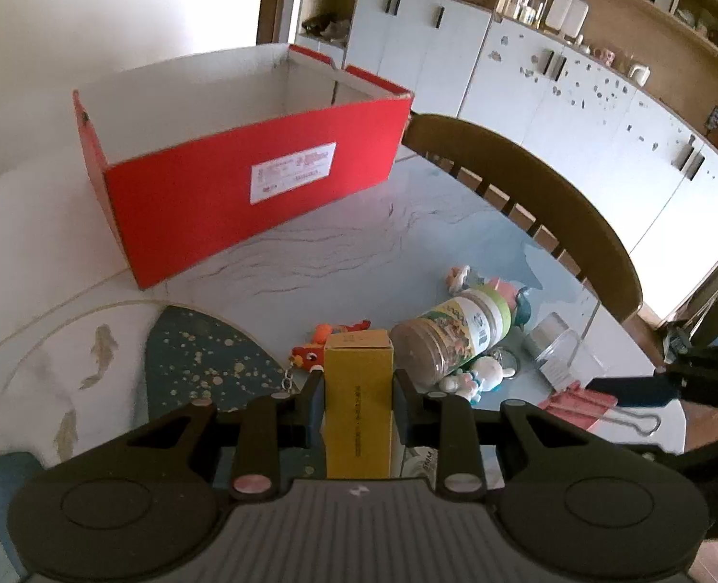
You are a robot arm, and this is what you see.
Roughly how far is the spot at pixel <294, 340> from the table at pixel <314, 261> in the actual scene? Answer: 75 millimetres
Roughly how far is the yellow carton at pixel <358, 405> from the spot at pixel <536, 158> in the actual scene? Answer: 473 millimetres
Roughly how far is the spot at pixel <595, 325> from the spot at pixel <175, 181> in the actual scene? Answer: 384 millimetres
